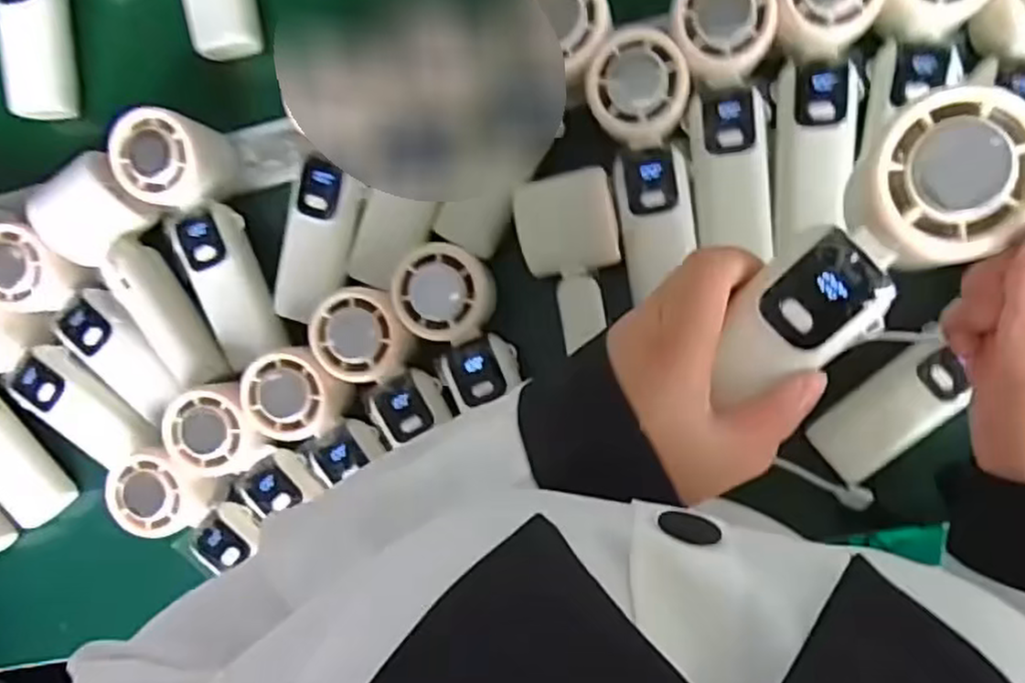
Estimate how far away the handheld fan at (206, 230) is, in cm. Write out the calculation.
Endpoints: (138, 108), (285, 347)
Real size ≈ 18.5 cm
Size in the image = √((285 - 138)² + (347 - 108)²) = 281 px
Focal length ≈ 720 px
Depth = focal length · real size / size in the image = 720 · 18.5 / 281 = 47.4 cm
